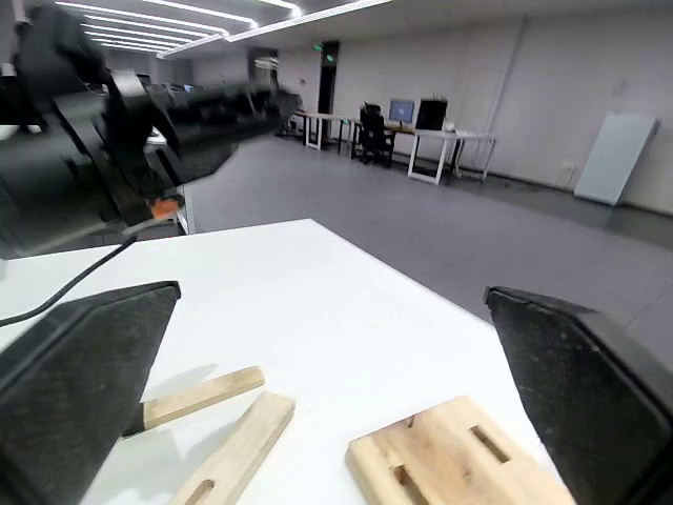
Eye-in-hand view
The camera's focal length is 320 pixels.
What's the z-distance of the surface at (408, 416) from the camera? Measure in cm. Roughly is fine.

34 centimeters.

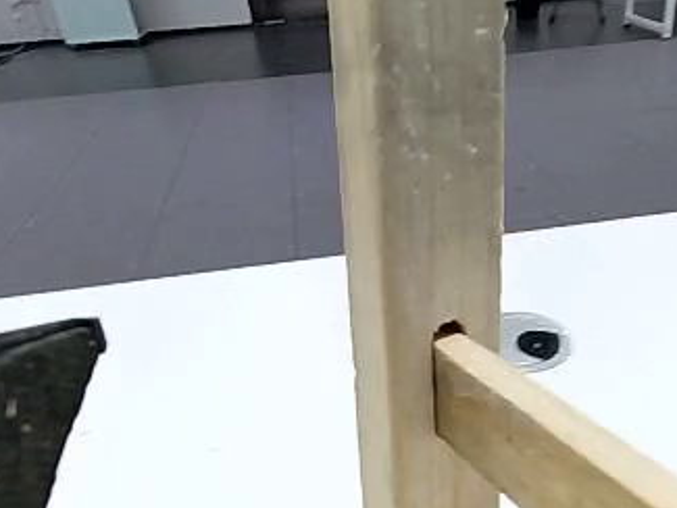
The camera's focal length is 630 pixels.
What's the z-distance of the surface at (394, 498) from the camera? Measure in cm. Roughly is fine.

16 centimeters.

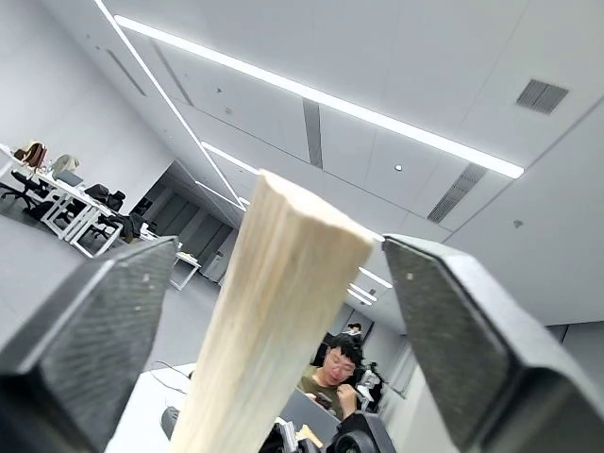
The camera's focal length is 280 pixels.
What's the z-distance of the wooden leg at (275, 322) from the camera? Measure in cm. Roughly is fine.

9 centimeters.

